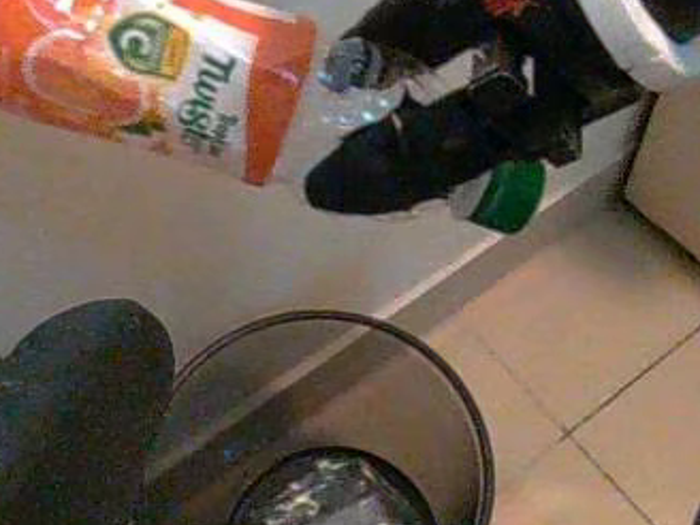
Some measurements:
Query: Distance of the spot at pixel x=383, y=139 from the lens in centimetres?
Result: about 25.0 centimeters
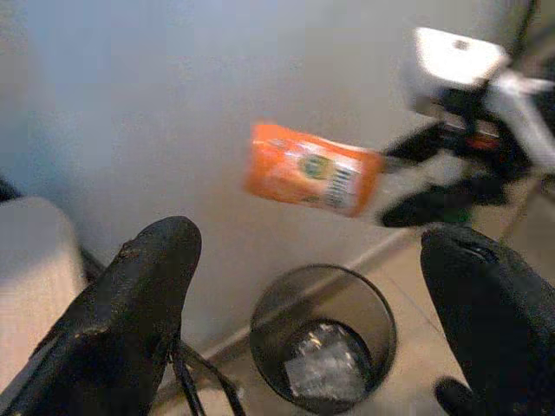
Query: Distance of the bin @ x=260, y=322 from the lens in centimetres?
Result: about 72.5 centimeters
